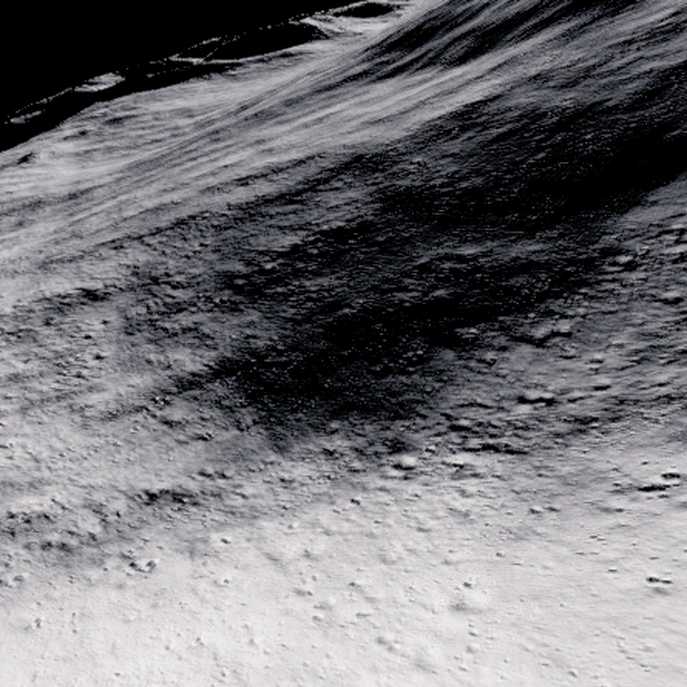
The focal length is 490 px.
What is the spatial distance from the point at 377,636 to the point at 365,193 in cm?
5724

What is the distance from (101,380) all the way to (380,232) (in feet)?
108

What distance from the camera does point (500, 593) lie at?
63.8 ft

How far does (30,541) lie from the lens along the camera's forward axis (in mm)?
32366

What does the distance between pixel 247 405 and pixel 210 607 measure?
1942cm

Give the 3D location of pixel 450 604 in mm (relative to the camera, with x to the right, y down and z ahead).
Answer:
(4569, 11168, 19762)

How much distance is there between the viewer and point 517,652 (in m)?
16.3

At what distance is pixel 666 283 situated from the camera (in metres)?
32.9

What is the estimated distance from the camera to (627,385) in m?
27.6

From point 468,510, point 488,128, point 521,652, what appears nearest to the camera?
point 521,652

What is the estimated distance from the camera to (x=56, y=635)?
1000 inches

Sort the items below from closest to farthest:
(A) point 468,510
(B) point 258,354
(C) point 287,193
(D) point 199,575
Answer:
(A) point 468,510, (D) point 199,575, (B) point 258,354, (C) point 287,193

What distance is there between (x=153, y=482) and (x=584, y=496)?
29052mm

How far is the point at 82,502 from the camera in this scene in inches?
1382

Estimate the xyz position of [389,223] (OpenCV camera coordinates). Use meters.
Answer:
(5.48, -13.42, 57.93)

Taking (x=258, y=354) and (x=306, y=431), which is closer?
(x=306, y=431)

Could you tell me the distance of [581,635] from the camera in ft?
52.7

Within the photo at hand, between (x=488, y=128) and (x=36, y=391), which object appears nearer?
(x=36, y=391)

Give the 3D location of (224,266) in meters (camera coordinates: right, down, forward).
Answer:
(-14.44, -9.17, 63.54)

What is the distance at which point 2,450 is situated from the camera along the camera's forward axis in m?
41.1

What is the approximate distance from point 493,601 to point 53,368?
4917 cm

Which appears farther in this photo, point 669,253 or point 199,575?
point 669,253

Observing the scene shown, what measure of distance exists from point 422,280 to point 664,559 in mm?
33047
